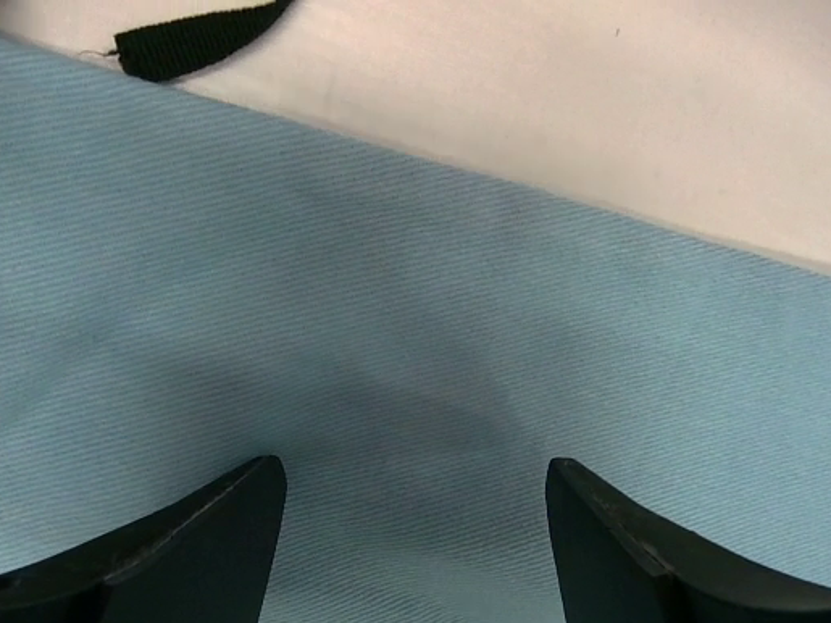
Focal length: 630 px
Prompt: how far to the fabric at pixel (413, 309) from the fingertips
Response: 0.038 meters

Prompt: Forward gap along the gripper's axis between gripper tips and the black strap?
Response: 0.053 meters

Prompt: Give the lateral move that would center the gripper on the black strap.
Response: Left by 0.043 meters

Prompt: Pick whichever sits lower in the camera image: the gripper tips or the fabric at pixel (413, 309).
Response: The gripper tips

